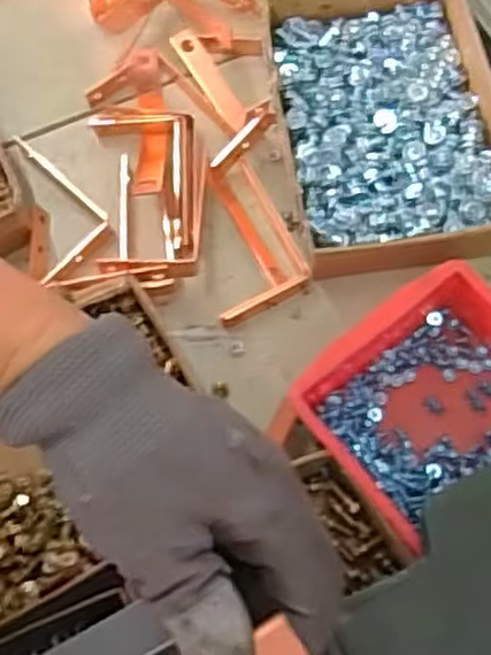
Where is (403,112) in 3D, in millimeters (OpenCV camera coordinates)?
(112, -153, 562)

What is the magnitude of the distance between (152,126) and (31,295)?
1.097ft

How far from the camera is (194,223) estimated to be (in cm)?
55.5

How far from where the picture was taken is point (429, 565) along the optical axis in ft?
1.324

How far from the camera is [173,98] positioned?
615 mm

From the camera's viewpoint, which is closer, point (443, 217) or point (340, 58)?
point (443, 217)

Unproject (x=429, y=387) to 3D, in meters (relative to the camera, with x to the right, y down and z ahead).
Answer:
(0.115, 0.036, 0.513)

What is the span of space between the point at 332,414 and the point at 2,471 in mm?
195

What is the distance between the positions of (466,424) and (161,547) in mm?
290

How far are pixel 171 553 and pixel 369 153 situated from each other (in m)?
0.354

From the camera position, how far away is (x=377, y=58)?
22.83 inches

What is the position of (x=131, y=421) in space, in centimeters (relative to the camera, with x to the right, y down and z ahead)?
(-3.6, 2.9, 27.2)

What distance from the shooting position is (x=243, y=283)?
555 mm

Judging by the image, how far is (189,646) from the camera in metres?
0.267

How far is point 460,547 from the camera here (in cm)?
40.5

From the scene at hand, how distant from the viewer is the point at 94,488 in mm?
268

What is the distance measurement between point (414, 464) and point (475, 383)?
6.5cm

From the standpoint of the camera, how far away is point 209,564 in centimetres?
26.9

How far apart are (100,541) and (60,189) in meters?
0.360
